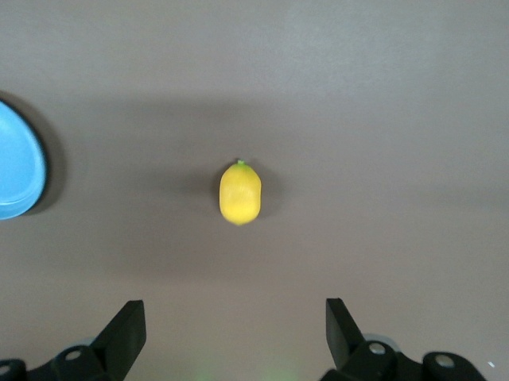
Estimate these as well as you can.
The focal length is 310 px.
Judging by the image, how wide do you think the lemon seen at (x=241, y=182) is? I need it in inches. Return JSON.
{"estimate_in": 2.2}
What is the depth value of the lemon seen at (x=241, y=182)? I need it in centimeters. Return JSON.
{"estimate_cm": 41.1}
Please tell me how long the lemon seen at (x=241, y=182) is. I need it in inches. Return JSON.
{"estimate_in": 3.6}
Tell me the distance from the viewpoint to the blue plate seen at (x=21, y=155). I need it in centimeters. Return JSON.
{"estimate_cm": 45.1}
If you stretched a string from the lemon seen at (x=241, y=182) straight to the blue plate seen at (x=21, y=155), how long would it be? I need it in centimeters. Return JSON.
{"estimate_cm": 33.3}
